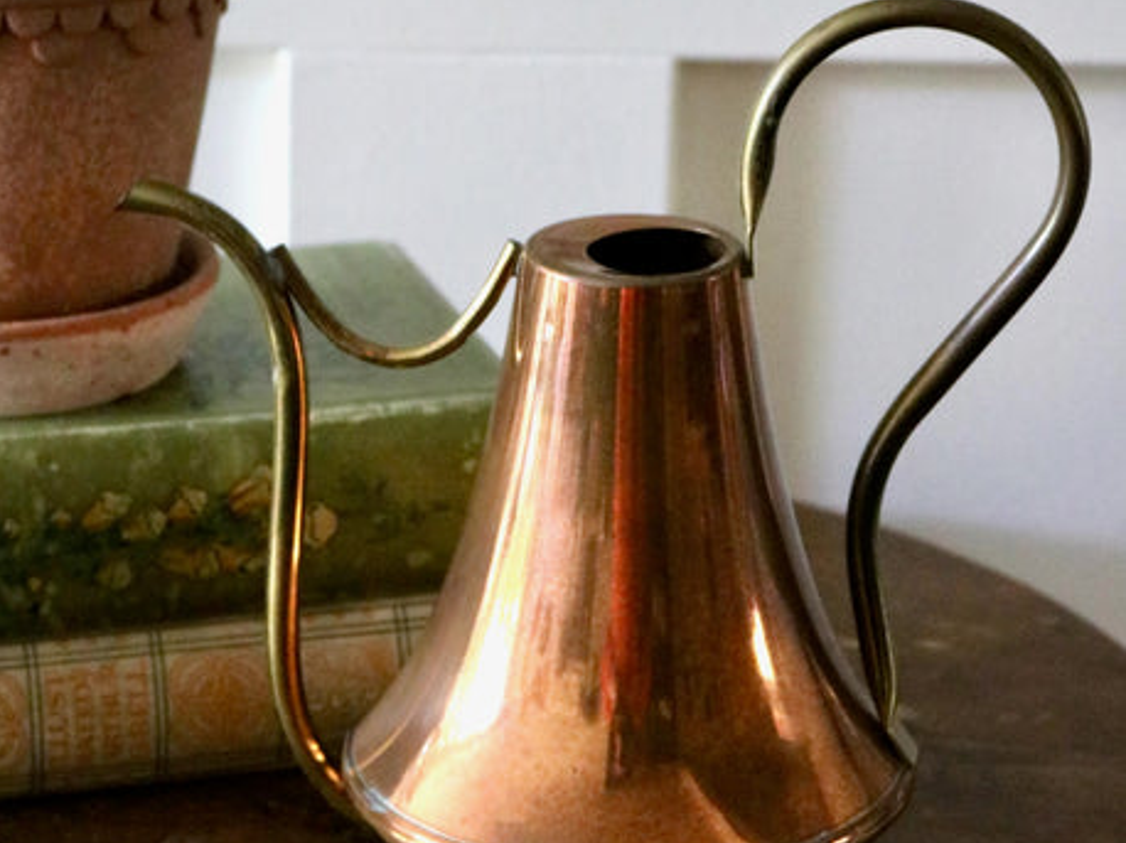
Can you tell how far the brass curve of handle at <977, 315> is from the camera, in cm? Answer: approximately 94.0cm
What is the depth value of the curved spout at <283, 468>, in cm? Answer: approximately 94.8cm
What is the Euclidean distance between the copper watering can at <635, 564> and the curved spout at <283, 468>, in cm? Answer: approximately 10.4cm
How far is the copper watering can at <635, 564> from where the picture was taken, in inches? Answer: approximately 35.8in
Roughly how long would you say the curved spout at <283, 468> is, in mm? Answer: approximately 168mm
